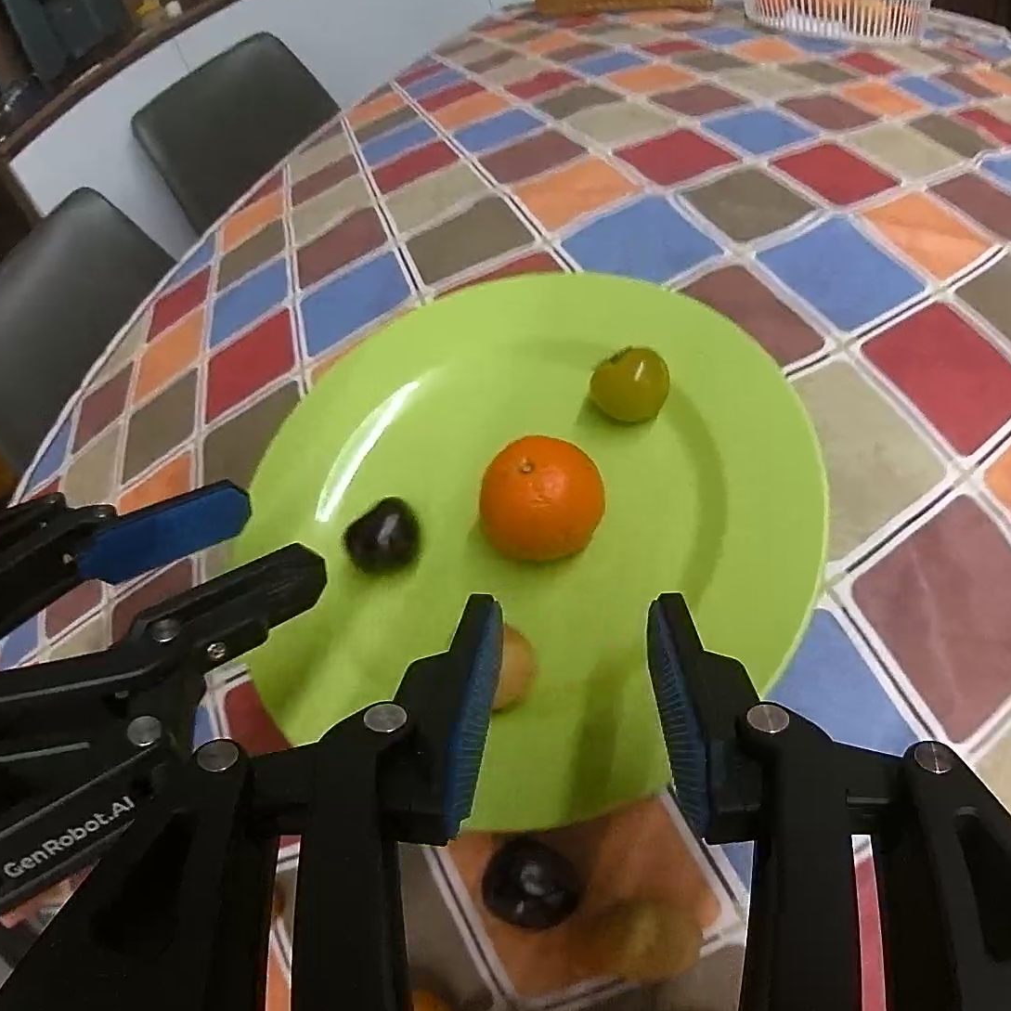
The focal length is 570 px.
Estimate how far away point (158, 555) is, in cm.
13.3
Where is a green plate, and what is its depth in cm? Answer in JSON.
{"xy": [718, 501], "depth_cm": 18.6}
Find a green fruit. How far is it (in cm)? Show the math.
Position in the image: (630, 383)
Endpoints: (605, 412), (660, 356)
Span in pixels = √((660 − 605)² + (412 − 356)²) = 78 px
True span ≈ 2.8 cm
Distance = focal length × true span ÷ span in pixels = 570 × 2.8 ÷ 78 = 20.5 cm
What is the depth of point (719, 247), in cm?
27.5
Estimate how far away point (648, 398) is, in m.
0.202
